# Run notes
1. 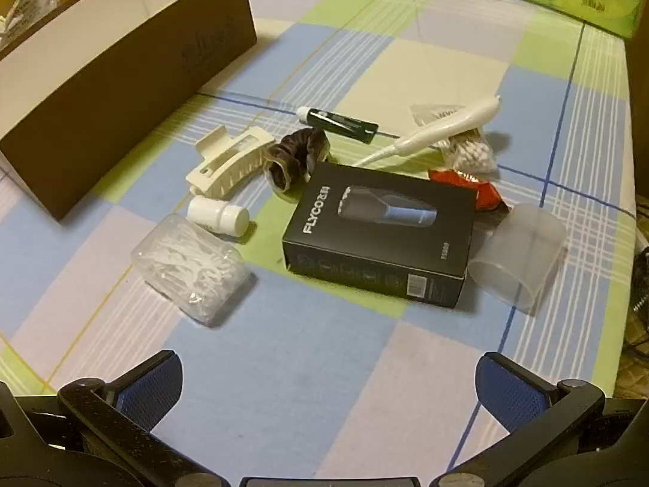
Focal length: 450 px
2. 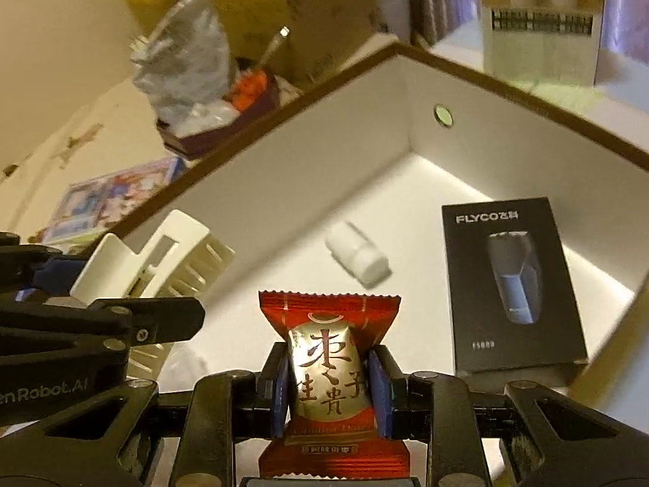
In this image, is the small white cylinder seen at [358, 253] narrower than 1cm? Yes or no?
No.

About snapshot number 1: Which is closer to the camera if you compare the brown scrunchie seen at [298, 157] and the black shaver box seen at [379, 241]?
black shaver box

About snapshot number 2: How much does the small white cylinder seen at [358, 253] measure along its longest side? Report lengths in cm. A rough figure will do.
5

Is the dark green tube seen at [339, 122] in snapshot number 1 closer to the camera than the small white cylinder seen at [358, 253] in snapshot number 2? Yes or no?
No.

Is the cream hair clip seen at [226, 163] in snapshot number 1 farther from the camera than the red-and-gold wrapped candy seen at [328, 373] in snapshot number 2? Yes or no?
Yes.

